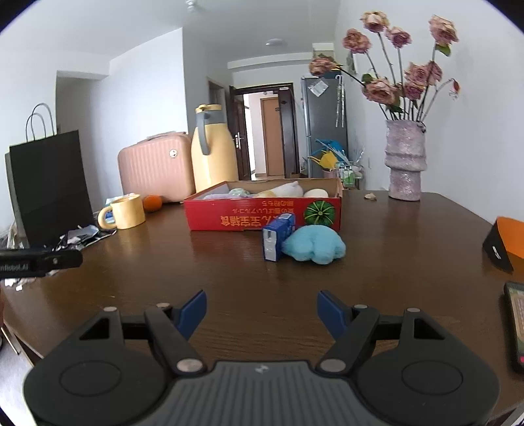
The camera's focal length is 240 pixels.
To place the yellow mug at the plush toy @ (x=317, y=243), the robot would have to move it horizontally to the right in the image.
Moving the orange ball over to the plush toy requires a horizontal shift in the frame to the right.
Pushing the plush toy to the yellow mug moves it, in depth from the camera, farther
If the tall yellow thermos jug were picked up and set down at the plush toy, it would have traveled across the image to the right.
